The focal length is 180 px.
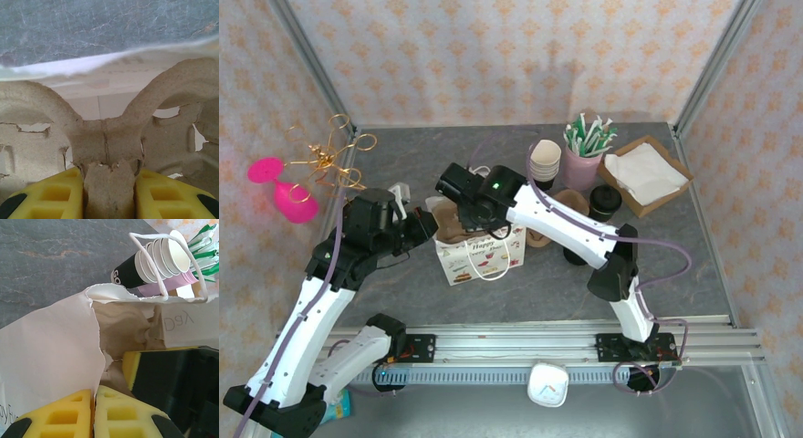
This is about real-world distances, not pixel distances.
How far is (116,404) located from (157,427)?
0.062ft

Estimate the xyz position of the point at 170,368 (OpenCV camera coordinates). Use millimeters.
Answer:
(42, 28, 126)

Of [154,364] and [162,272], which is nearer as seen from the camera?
[154,364]

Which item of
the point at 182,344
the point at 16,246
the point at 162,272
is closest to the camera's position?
the point at 182,344

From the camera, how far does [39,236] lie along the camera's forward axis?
36.0 centimetres

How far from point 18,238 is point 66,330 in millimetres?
323

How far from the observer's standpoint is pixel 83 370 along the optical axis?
0.094 metres

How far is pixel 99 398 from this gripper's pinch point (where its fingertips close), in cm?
1.9

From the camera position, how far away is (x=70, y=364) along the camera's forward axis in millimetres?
100

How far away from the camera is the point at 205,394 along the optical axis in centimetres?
11.5

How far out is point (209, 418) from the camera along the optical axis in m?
0.105

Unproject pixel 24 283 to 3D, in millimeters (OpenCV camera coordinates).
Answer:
(-161, -86, 325)

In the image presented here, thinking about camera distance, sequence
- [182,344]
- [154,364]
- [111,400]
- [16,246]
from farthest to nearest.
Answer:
[16,246]
[182,344]
[154,364]
[111,400]

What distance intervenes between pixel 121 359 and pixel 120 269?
0.308m

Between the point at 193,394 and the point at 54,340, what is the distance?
0.096m

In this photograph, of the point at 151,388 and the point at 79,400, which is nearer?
the point at 79,400

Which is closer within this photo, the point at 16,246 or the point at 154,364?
the point at 154,364

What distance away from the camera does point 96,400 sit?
0.074 metres

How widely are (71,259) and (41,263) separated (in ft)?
0.258

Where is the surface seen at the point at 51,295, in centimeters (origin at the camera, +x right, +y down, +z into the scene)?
(-11.9, -6.7, 36.0)

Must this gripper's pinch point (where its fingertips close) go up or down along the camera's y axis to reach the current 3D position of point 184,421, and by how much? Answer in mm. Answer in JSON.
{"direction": "down", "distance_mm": 27}

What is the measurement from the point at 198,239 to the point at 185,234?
37.2 cm

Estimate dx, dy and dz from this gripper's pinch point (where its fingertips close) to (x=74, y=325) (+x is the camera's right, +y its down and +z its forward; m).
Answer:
(-0.013, -0.037, 0.006)

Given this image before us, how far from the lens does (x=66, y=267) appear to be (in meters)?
0.394

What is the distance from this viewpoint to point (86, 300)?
0.095 metres

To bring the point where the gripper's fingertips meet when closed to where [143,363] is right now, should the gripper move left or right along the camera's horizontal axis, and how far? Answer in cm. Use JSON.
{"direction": "right", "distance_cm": 3.4}

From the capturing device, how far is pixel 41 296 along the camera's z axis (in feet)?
1.131
